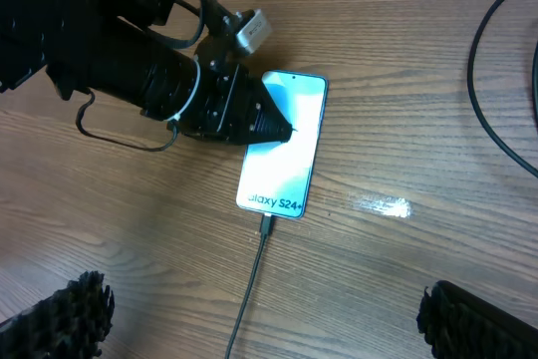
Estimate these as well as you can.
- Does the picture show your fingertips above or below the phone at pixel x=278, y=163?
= below
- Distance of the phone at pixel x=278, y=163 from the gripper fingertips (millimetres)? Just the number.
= 276
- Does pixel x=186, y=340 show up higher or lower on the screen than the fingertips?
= lower
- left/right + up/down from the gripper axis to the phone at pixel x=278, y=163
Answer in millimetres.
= right: 3, down: 65
